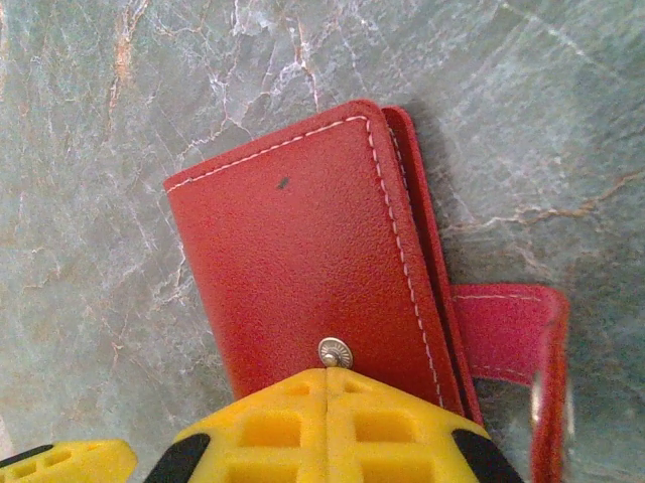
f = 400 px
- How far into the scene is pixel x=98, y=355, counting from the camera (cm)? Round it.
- 23 cm.
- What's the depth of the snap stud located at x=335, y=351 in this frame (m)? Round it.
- 0.09 m.
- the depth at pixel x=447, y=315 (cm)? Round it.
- 8 cm.
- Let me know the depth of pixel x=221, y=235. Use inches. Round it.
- 4 in.
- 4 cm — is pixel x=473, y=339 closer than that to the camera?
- No.
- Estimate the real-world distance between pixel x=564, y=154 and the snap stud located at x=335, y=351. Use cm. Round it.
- 6 cm.
